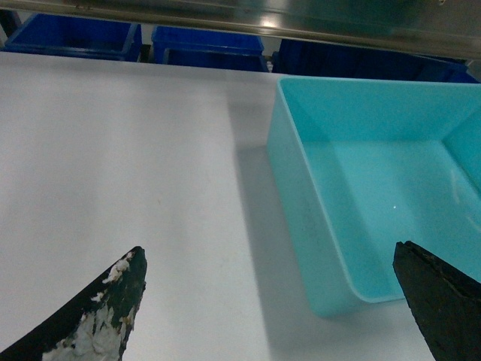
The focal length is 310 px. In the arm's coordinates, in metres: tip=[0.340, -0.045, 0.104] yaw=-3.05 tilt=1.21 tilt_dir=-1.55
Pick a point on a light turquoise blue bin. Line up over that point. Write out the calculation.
Light turquoise blue bin: pixel (374, 158)
Spot straight below the gripper: (221, 358)
Error right in the picture: about 0.206 m
Error up in the picture: about 0.248 m
Picture right, in the arm's axes = (cos(yaw), sin(yaw)) = (cos(-3.05), sin(-3.05)) = (-0.996, -0.091)
Picture up, in the arm's axes = (-sin(yaw), cos(yaw)) = (0.091, -0.996)
Move = error right * picture right + error up * picture up = 0.206 * (-0.996, -0.091) + 0.248 * (0.091, -0.996) = (-0.183, -0.266) m
New position = tip + move = (0.340, -0.045) + (-0.183, -0.266) = (0.157, -0.311) m
Length of the move = sqrt((-0.183)^2 + (-0.266)^2) = 0.323 m
Lined up before moving (within 0.02 m)? 0.323 >= 0.02, so no
